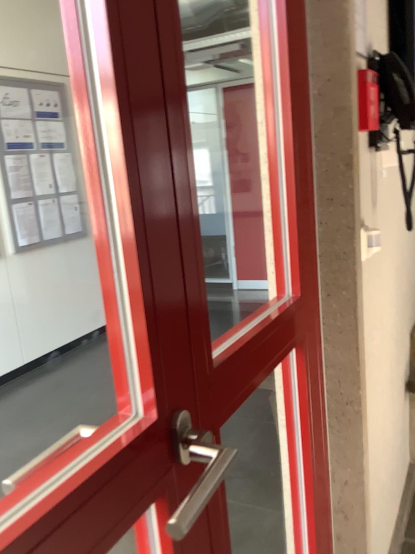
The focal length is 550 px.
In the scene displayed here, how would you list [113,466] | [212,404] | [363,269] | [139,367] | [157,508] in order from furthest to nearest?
[363,269]
[212,404]
[157,508]
[139,367]
[113,466]

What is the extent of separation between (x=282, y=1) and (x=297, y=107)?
19 cm

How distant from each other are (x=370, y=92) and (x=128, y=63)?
0.96m

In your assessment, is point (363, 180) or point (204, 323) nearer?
point (204, 323)

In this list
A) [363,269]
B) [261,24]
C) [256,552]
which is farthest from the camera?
[256,552]

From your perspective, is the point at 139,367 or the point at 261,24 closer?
the point at 139,367

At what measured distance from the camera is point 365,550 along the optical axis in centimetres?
141

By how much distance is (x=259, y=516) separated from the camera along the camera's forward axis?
2160 mm

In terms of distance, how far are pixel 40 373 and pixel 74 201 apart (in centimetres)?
144

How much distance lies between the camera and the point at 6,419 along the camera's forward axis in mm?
3254

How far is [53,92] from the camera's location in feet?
14.0

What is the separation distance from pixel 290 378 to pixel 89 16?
2.71 feet

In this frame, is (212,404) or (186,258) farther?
(212,404)

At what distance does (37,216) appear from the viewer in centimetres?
412

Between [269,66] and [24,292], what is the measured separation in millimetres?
3323

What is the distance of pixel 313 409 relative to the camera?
1229 mm

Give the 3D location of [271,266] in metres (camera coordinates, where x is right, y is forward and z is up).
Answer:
(0.14, 1.16, 0.02)

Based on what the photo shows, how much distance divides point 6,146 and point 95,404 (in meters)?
1.87

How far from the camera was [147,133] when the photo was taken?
0.62 m

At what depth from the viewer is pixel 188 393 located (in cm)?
70

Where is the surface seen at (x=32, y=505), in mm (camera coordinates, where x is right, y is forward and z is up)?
(-152, 476, -199)

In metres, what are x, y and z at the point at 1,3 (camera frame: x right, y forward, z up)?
(-1.41, 3.81, 1.87)

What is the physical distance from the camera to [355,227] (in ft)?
4.12
